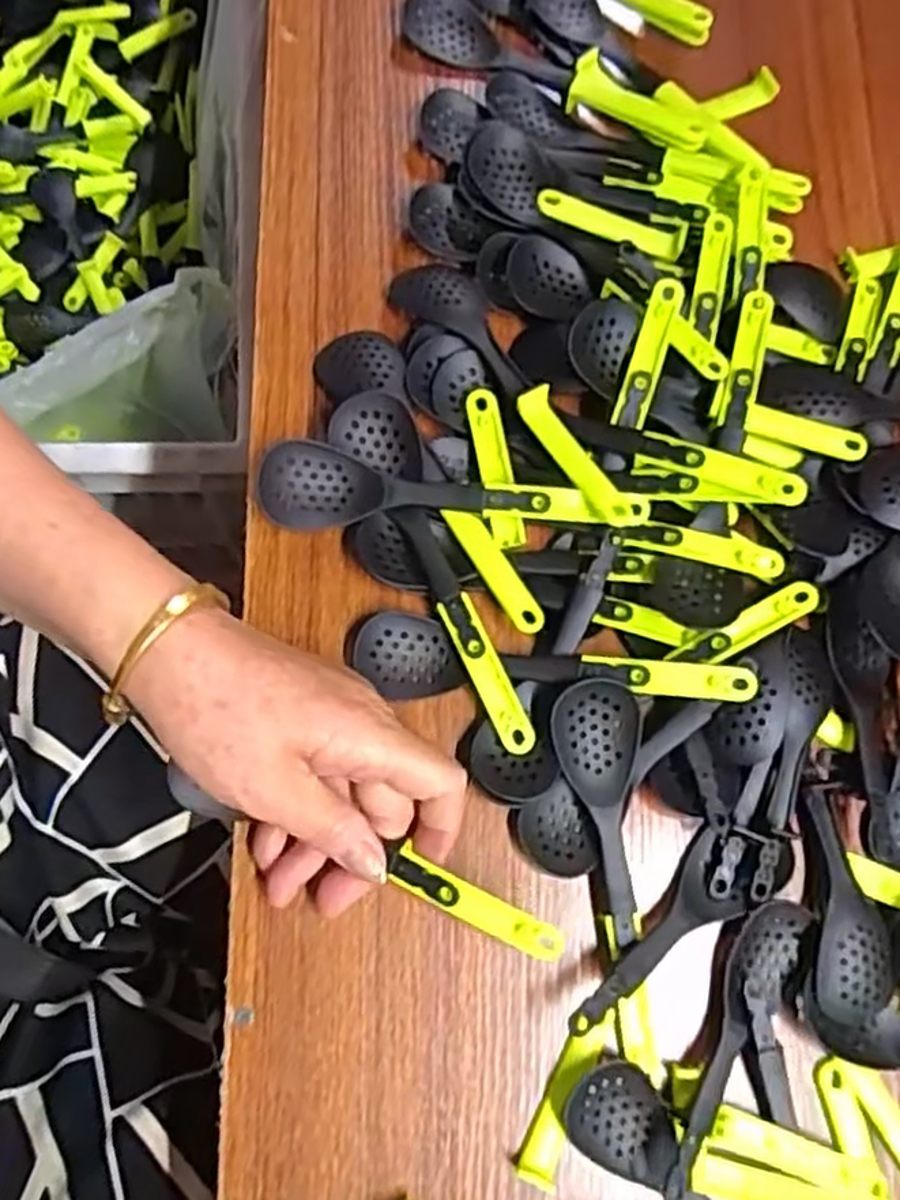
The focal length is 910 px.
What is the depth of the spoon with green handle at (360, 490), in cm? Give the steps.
Edges: (254, 478), (645, 522)
Physical size ≈ 18.1 cm
Apparent size = √((645 − 254)² + (522 − 478)²) = 393 px
Distance from the camera = focal length × physical size ÷ apparent size = 910 × 18.1 ÷ 393 = 41.9 cm
